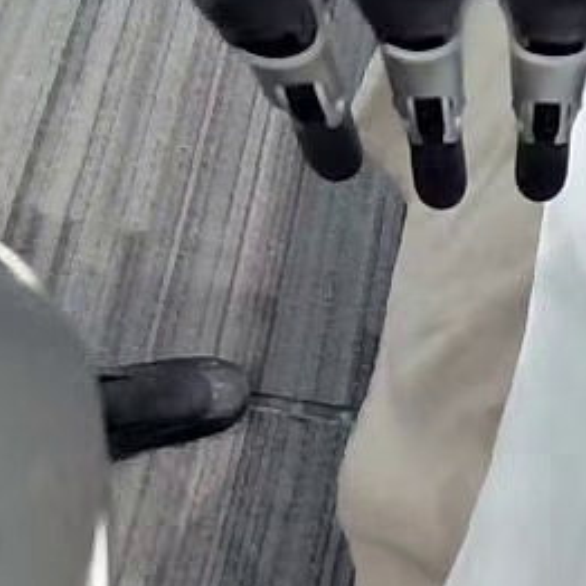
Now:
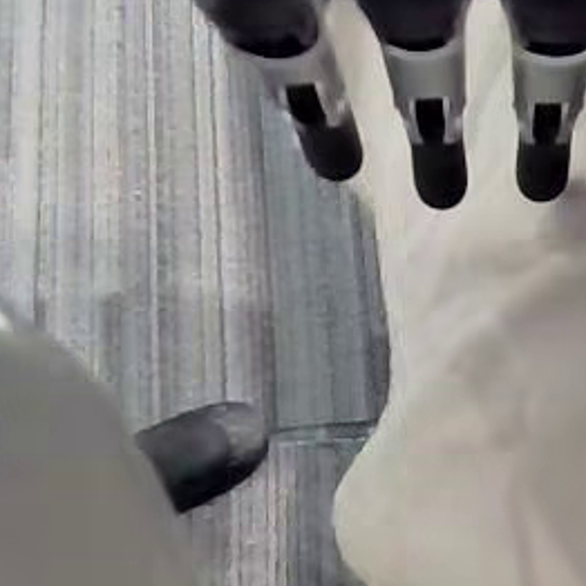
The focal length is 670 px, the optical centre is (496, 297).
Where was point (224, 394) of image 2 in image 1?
[217, 350]
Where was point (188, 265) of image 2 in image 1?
[215, 222]
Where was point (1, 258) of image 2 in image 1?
[44, 171]
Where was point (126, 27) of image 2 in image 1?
out of view
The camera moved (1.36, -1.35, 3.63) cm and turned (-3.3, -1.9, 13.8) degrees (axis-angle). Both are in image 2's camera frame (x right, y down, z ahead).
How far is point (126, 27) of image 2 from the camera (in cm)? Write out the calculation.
Same point in image 1: out of view, so can't triangulate
Depth ≈ 56.1 cm
